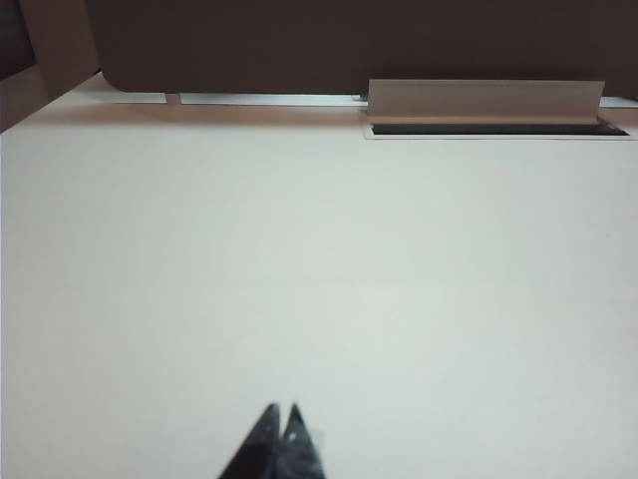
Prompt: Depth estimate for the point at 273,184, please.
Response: 51.0 cm

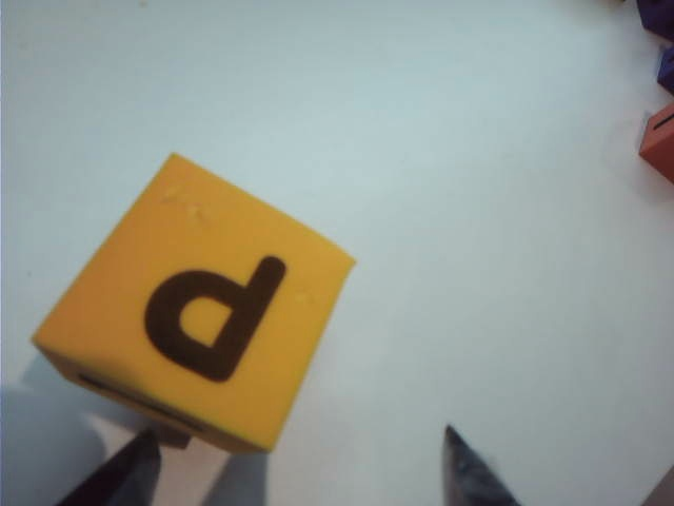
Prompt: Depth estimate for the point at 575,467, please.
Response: 24.4 cm

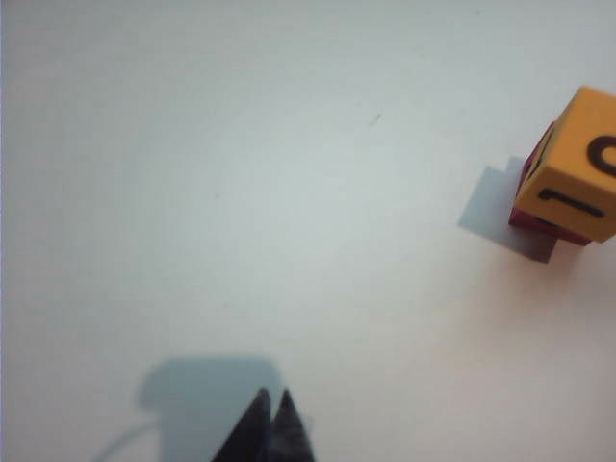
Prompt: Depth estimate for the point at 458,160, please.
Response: 32.3 cm

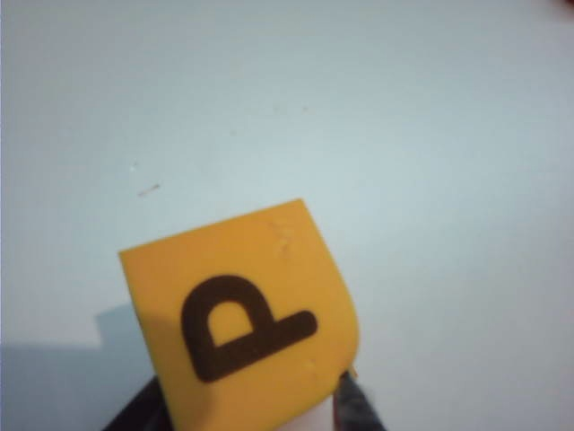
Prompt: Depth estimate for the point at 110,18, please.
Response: 30.4 cm

